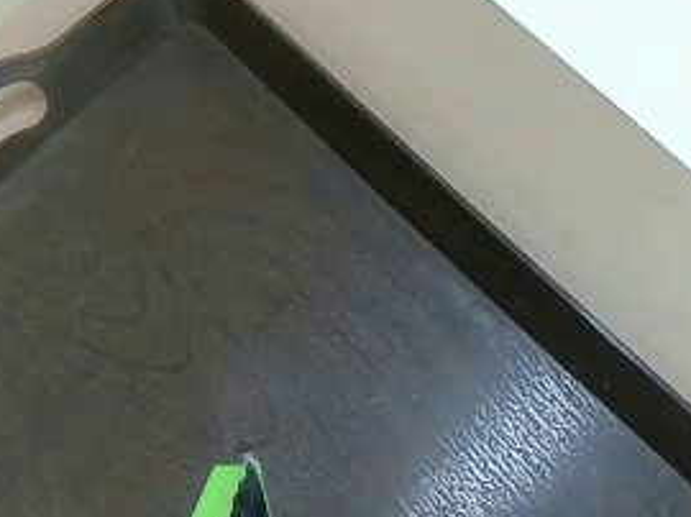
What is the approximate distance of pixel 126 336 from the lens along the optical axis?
1.347 feet

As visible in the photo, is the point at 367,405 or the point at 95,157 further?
the point at 95,157

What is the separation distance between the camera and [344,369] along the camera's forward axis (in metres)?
0.400

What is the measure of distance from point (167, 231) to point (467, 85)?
0.520 feet

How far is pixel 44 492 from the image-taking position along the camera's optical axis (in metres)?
0.393

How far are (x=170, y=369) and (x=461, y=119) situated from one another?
179mm

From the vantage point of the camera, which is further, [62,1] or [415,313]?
[62,1]

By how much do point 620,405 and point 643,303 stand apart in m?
0.051

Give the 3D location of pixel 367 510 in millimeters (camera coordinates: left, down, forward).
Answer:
(-7, 107, 383)

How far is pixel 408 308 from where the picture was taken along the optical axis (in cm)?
40.6

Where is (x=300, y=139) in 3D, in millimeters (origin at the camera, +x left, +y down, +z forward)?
(21, -55, 430)

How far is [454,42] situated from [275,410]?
198 millimetres

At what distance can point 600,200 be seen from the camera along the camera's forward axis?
419 mm

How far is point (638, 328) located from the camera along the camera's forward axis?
401 mm

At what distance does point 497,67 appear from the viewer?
441 mm

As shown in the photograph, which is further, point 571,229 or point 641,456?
point 571,229

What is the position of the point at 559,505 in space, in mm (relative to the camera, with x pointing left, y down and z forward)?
(-88, 106, 378)

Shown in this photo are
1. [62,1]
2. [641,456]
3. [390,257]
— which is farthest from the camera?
[62,1]

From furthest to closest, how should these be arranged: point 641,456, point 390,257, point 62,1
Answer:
1. point 62,1
2. point 390,257
3. point 641,456

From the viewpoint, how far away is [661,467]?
0.379 metres

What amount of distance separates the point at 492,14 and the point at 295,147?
12.2 cm

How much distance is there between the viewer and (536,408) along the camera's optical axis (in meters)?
0.390

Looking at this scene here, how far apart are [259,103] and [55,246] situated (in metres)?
0.119
